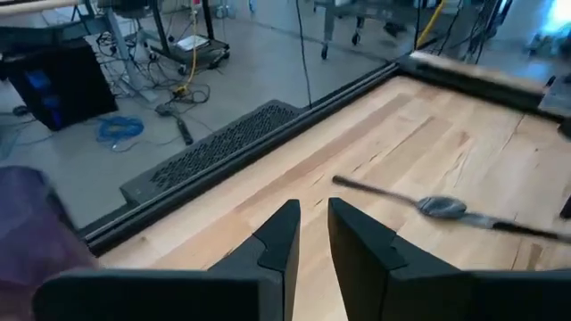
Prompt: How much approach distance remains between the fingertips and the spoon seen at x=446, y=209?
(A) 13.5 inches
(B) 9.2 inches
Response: B

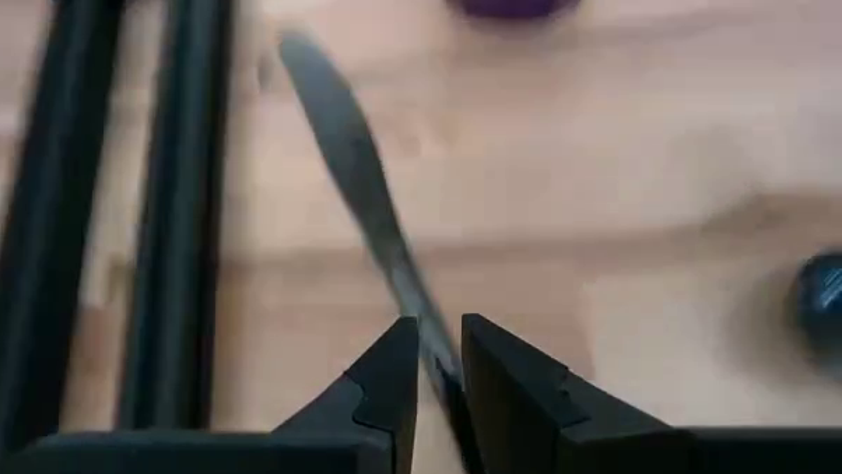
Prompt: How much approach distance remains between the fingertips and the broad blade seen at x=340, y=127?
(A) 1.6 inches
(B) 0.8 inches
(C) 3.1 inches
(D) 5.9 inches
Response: C

